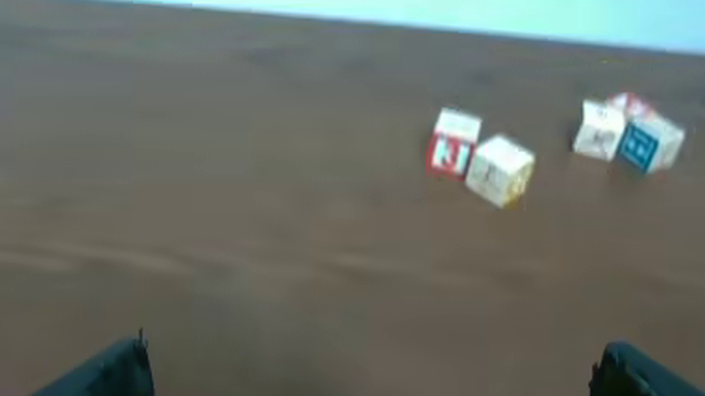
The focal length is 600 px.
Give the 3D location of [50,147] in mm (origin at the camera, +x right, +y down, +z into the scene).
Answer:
(-193, -33, 390)

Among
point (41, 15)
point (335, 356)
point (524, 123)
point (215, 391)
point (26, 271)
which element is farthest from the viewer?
point (41, 15)

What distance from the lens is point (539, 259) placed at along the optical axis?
14.00 inches

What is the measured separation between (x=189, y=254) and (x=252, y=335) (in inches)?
2.55

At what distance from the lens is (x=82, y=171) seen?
374 mm

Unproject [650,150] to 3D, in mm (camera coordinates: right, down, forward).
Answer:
(218, -34, 428)

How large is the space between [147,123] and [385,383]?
9.92 inches

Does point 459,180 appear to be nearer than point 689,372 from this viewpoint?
No

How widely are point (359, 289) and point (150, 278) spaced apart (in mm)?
108

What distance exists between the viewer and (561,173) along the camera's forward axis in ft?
1.407

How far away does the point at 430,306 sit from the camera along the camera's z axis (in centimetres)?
32.1

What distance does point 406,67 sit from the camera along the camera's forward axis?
529 mm

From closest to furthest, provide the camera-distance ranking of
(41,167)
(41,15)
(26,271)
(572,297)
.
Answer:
1. (26,271)
2. (572,297)
3. (41,167)
4. (41,15)

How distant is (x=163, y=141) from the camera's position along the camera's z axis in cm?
40.6

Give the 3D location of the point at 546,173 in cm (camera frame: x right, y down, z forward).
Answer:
(14.0, -1.8, 42.7)

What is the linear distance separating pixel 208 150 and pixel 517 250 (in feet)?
0.688

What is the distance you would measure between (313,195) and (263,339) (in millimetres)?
112

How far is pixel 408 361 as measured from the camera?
0.960 feet

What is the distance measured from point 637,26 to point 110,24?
0.517 metres

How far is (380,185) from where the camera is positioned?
15.55 inches

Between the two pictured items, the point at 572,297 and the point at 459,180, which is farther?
the point at 459,180

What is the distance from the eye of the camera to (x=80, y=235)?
1.092ft

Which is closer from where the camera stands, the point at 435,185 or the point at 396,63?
the point at 435,185
